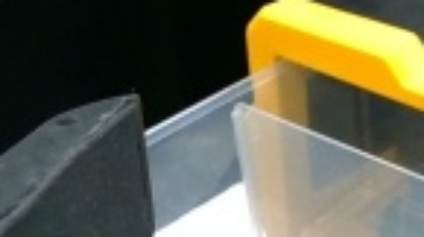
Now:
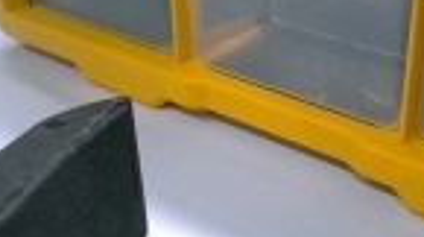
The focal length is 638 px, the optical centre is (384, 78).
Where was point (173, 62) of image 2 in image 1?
out of view
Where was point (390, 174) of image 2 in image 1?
out of view
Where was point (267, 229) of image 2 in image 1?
out of view
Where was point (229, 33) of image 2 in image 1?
out of view
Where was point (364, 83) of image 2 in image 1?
out of view
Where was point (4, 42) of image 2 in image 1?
out of view
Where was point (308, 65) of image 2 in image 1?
out of view
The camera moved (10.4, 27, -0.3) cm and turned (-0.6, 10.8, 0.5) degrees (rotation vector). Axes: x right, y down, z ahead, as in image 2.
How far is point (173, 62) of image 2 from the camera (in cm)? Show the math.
Same point in image 1: out of view, so can't triangulate
Estimated depth ≈ 30.5 cm
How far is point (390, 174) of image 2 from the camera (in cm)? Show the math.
Same point in image 1: out of view, so can't triangulate
Estimated depth ≈ 25.3 cm
